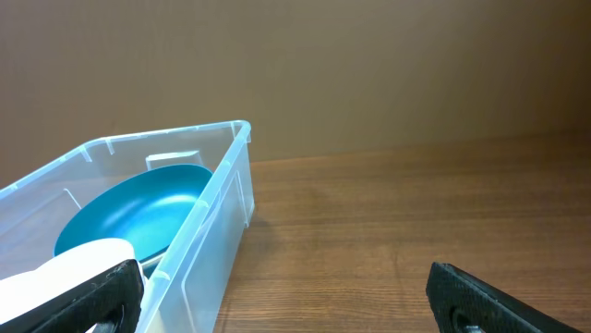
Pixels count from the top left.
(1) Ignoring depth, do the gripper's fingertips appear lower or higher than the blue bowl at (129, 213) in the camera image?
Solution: The gripper's fingertips are lower in the camera image.
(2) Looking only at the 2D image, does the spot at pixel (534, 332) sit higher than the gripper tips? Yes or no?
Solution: No.
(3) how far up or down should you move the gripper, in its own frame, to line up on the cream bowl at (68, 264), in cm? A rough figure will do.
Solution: Go 8 cm down.
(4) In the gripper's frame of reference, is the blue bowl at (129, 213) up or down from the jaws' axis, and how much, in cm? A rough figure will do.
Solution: Move the gripper 17 cm down.
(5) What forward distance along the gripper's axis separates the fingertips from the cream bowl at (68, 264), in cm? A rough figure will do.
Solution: About 9 cm, forward only.
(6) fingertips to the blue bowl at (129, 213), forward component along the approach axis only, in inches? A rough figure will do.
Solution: Looks like 12 in.
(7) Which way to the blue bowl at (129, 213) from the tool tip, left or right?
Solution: That's left.
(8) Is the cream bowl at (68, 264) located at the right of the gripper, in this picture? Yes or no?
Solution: no
